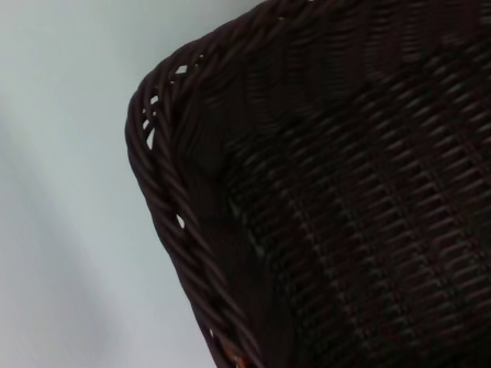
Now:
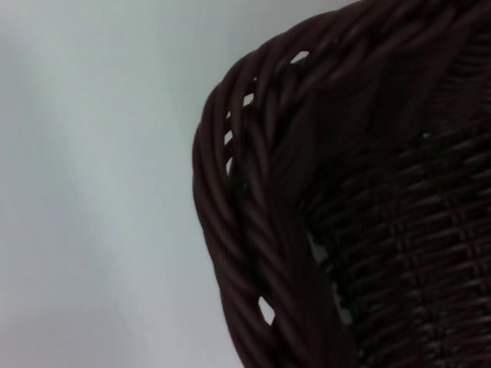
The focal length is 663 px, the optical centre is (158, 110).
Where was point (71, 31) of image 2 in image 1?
[42, 85]
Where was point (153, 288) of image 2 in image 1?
[123, 262]
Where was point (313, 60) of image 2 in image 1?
[189, 69]
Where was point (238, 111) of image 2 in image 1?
[149, 107]
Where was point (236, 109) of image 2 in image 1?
[147, 106]
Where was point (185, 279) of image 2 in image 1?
[145, 252]
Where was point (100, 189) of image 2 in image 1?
[76, 196]
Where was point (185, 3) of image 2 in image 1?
[121, 55]
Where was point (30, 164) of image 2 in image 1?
[22, 185]
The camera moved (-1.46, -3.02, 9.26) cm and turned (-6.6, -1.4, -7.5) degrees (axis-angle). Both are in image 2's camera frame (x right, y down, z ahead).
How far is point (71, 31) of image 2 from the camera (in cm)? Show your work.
Same point in image 1: (42, 85)
Lens distortion: small
Without the rotation = (42, 85) rotated by (6.6, 1.4, 7.5) degrees = (67, -6)
Disparity in y = -6 − 31 = -37 px
Pixels from centre = -6 − 110 = -116 px
Depth = (focal length × move down − pixels from centre × move ahead) / disparity = (663 × (-3.02) − (-116) × 9.26) / (-37) = (-2002.26 − (-1074.16)) / (-37) = -928.1 / (-37) = 25.1 cm
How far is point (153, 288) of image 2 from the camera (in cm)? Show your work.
Same point in image 1: (123, 262)
Lens distortion: small
Without the rotation = (123, 262) rotated by (6.6, 1.4, 7.5) degrees = (126, 179)
Disparity in y = 179 − 288 = -109 px
Pixels from centre = 179 − 110 = 69 px
Depth = (focal length × move down − pixels from centre × move ahead) / disparity = (663 × (-3.02) − 69 × 9.26) / (-109) = (-2002.26 − 638.94) / (-109) = -2641.2 / (-109) = 24.2 cm
